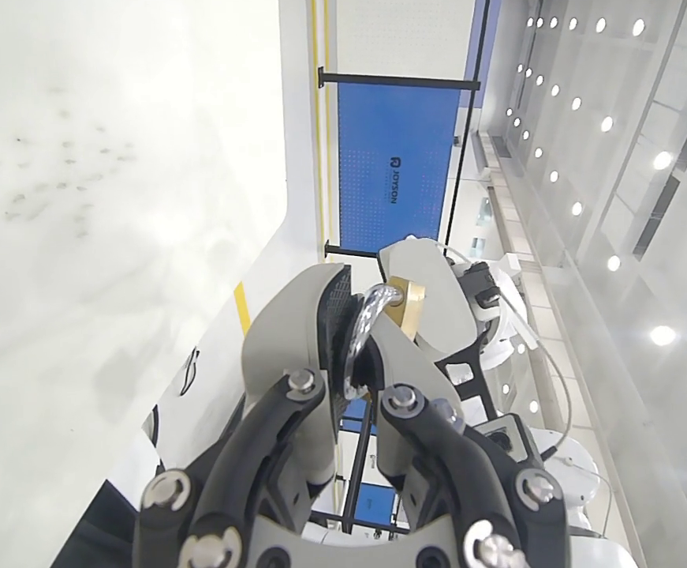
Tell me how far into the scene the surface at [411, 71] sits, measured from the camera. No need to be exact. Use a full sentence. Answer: Seen from the camera, the surface at [411, 71] lies at a depth of 281 centimeters.
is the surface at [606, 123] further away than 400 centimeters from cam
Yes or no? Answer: Yes.
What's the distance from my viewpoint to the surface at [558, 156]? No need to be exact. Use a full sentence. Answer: From the viewpoint of this photo, the surface at [558, 156] is 956 centimeters away.
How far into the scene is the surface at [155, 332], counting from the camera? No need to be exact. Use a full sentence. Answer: The surface at [155, 332] sits 36 centimeters from the camera.
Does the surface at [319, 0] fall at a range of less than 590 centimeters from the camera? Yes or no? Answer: Yes.
